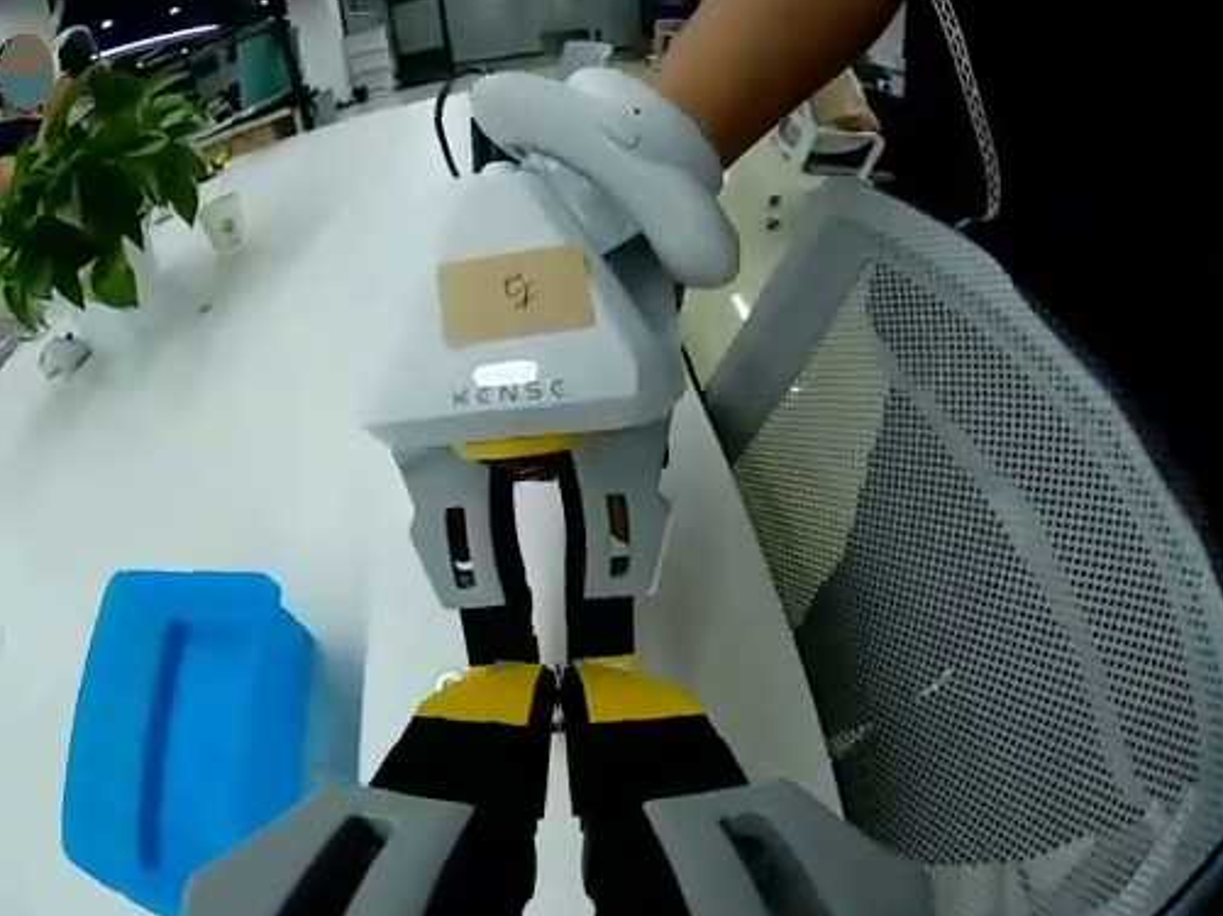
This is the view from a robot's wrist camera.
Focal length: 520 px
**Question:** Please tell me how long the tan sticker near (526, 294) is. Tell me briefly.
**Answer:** It's 0.024 m long.

